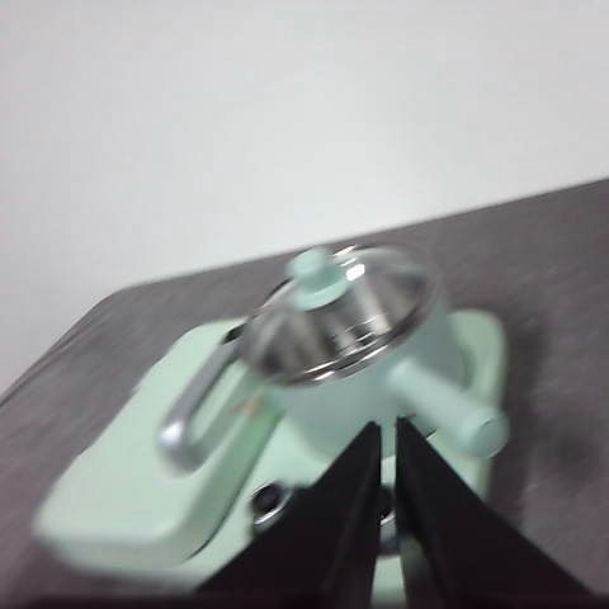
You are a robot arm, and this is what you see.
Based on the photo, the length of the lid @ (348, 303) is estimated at 14.5 cm.
